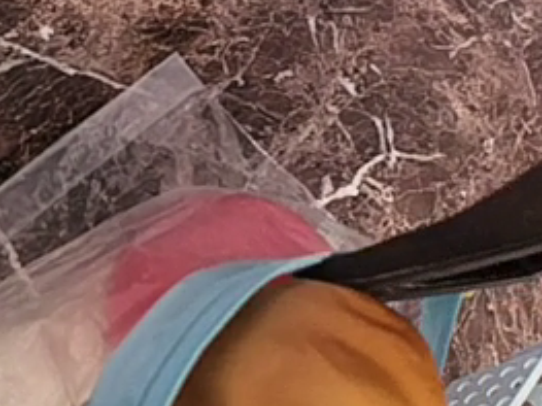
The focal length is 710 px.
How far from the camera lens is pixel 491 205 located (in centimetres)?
11.9

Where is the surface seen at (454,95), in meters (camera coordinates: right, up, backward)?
(0.128, 0.072, -0.475)

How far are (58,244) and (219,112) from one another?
4.56 inches

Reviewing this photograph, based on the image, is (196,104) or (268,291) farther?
(196,104)

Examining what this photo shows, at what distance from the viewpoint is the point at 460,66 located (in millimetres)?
494

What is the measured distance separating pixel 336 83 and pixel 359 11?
72mm

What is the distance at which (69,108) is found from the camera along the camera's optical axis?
32.0 cm

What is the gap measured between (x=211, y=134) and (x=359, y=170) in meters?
0.093

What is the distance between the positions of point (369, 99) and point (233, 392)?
0.354 metres

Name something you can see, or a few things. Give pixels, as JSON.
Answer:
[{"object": "red apple", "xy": [202, 246]}, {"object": "clear zip-top bag", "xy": [58, 194]}]

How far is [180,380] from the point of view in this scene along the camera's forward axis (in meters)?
0.085

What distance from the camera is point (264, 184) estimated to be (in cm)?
36.2

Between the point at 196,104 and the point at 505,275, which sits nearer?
the point at 505,275

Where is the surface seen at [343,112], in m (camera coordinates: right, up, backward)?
(0.043, 0.052, -0.412)

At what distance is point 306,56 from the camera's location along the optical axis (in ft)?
1.360

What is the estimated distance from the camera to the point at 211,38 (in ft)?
1.254

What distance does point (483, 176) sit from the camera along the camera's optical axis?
45.8 cm

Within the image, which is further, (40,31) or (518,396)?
(40,31)
